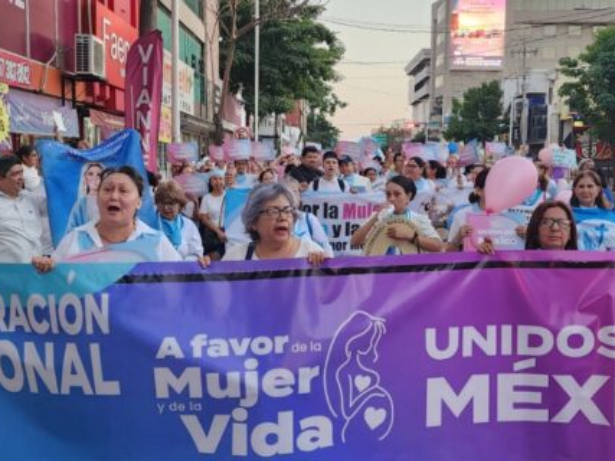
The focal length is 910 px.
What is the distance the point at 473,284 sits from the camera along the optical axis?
3.77 m

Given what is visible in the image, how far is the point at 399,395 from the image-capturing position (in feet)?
12.0

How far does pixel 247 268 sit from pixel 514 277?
44.2 inches

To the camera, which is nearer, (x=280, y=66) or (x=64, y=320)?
(x=64, y=320)

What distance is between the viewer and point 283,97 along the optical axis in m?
50.6

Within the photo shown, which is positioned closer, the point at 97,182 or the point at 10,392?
the point at 10,392

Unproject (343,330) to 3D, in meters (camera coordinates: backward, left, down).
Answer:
(-3.68, -0.15, 0.41)

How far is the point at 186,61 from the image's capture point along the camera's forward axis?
35262 millimetres

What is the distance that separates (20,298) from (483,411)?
1.93 m

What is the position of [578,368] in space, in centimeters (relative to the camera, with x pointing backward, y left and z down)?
(-369, -112, 57)

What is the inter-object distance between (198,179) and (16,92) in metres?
7.20

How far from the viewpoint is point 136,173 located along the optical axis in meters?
4.46

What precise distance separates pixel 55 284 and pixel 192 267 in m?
0.55

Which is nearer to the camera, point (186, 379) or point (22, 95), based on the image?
point (186, 379)

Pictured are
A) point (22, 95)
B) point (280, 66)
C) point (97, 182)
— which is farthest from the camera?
point (280, 66)

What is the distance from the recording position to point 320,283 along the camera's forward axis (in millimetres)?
3737

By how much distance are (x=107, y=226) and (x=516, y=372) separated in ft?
6.42

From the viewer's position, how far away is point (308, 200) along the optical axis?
8.39 m

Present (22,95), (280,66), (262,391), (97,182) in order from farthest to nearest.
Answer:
(280,66)
(22,95)
(97,182)
(262,391)

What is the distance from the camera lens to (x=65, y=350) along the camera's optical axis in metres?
3.72

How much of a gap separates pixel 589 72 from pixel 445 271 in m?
42.8

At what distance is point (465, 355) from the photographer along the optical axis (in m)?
3.71

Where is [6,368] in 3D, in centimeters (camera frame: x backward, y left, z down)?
(-376, 121, 55)
